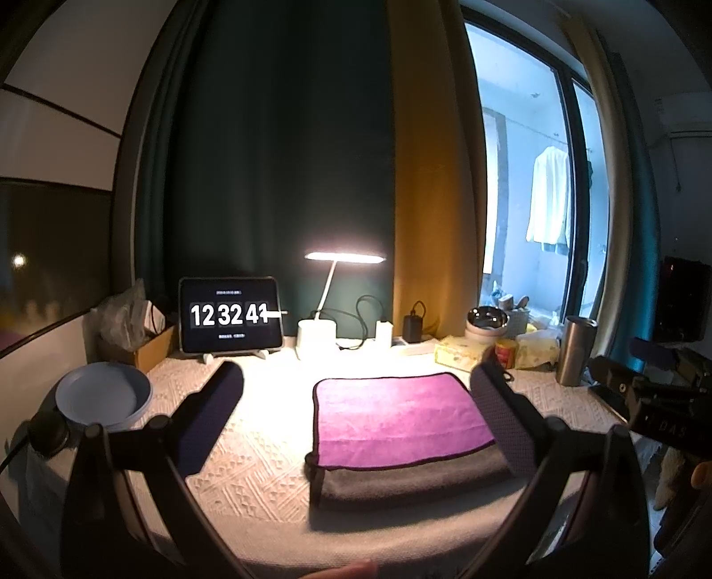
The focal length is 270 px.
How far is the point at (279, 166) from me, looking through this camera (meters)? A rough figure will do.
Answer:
0.61 meters
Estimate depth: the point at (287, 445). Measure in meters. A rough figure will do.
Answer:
0.33 meters
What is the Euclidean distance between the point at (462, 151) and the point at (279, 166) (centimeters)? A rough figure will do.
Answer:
48 centimeters
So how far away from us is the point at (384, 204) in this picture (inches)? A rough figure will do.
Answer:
26 inches
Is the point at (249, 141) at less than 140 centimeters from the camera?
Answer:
yes
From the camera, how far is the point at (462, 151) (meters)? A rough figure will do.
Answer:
0.62 meters
